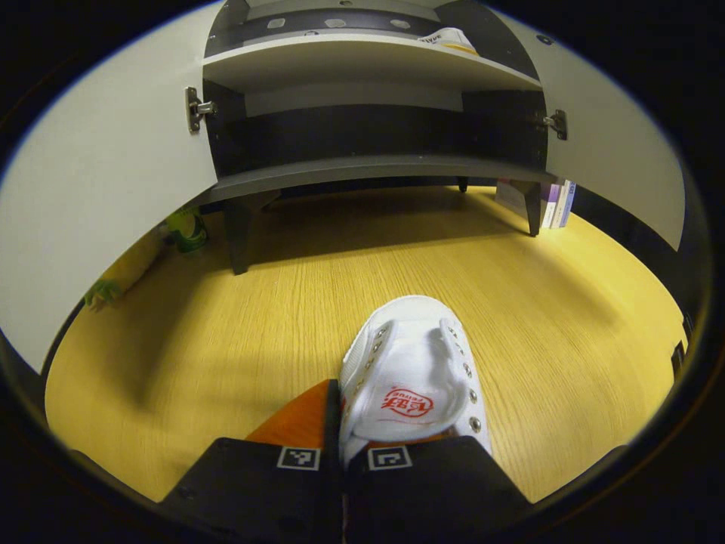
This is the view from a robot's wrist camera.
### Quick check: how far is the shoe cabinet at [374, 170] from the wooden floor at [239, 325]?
9.0 inches.

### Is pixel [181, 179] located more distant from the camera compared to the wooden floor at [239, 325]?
No.

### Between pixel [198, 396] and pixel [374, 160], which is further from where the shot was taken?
Pixel [374, 160].

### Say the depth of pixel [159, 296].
10.0 inches.

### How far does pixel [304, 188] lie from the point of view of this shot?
20.1 inches.

